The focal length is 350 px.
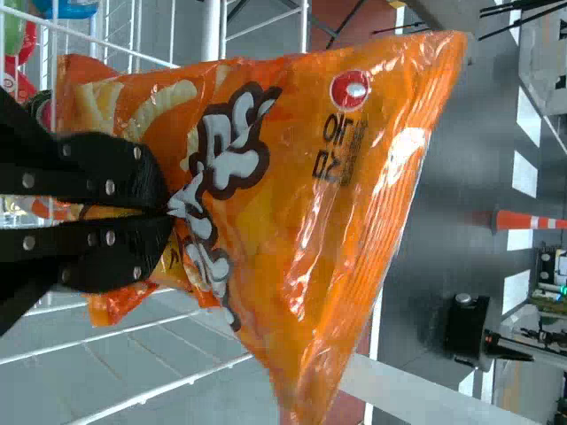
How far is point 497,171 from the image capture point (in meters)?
3.95

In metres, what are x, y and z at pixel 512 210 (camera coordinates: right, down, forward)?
(2.884, -0.003, 4.438)

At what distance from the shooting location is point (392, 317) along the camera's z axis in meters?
2.46

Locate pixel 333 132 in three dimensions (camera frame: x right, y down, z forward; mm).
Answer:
(16, -27, 122)

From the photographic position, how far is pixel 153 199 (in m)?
0.15

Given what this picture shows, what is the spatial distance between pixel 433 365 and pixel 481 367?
0.51m

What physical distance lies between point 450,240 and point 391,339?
1191 mm

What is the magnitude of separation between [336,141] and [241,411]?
1656 millimetres

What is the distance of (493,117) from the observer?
12.424ft

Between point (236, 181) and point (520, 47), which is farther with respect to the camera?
point (520, 47)

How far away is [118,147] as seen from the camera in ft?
0.44

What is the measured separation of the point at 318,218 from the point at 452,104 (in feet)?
11.04

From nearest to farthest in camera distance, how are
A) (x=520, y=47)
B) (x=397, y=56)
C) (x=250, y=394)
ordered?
(x=397, y=56) → (x=250, y=394) → (x=520, y=47)

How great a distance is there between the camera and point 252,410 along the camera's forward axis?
1.54 m

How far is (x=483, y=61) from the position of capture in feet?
11.45

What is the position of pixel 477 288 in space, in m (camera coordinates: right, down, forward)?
(2.007, 0.826, 3.670)

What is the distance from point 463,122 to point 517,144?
5.973ft

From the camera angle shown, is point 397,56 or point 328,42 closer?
point 397,56

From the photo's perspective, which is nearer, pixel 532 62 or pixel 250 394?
pixel 250 394

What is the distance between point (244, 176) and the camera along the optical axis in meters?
0.13

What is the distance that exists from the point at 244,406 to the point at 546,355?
8.508 feet

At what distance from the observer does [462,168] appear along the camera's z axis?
3.26 meters

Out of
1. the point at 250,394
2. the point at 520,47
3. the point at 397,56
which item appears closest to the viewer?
the point at 397,56
